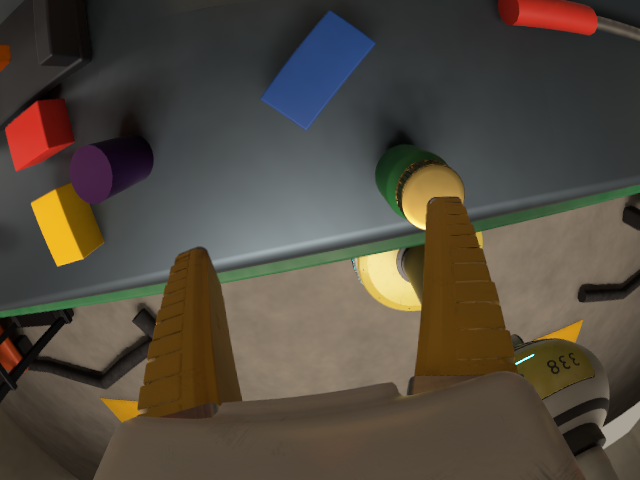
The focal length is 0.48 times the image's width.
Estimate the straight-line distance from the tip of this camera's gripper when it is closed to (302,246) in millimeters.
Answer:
175

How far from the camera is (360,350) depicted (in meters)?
1.48

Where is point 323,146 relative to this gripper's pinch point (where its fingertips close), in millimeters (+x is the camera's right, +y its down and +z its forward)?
(4, -95, 128)

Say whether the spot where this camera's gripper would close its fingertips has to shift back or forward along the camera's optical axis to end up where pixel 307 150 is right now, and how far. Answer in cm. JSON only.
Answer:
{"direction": "forward", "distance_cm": 12.9}

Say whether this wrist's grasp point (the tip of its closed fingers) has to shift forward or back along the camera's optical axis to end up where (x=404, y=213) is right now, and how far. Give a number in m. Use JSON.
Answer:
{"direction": "forward", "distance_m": 0.062}

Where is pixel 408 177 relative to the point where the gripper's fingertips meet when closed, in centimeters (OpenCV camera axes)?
(6.7, -4.9, 5.2)

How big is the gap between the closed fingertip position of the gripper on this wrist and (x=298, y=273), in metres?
1.14

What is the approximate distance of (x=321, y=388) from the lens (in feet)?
5.26

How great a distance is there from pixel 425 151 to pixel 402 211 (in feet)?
0.19

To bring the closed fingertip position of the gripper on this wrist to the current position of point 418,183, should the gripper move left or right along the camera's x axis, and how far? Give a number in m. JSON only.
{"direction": "right", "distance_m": 0.075}

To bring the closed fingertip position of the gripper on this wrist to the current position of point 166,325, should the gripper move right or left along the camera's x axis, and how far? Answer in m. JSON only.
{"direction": "left", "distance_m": 0.053}

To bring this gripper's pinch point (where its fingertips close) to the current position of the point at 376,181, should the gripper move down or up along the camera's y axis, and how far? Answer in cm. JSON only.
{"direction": "up", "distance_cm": 6.1}

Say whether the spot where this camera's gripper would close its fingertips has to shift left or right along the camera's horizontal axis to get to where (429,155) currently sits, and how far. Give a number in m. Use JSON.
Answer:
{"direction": "right", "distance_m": 0.092}

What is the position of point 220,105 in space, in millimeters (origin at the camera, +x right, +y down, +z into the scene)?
(-99, -134, 276)

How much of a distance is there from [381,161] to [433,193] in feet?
0.26

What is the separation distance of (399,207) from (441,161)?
0.06 meters

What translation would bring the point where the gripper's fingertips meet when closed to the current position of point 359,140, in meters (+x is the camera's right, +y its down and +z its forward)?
(0.040, -0.101, 0.125)

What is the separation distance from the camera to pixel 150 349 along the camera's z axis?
8.5 centimetres

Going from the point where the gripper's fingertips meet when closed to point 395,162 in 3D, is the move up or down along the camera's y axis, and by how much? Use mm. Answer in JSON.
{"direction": "up", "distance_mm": 68}

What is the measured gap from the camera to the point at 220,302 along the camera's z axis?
0.14 meters
